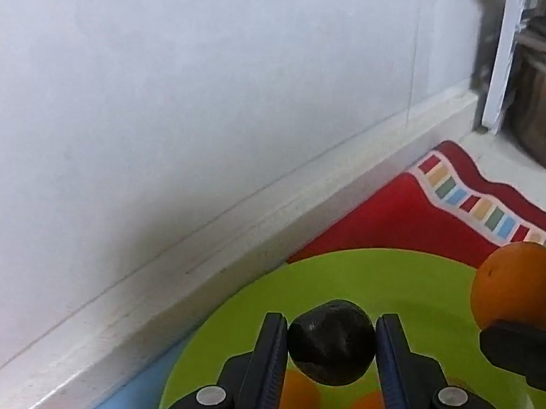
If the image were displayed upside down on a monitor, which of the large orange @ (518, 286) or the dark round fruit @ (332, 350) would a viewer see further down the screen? The large orange.
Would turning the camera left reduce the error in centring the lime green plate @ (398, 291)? No.
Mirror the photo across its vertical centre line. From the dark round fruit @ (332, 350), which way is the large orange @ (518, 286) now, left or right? Left.
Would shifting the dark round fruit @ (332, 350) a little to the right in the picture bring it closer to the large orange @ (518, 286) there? Yes.
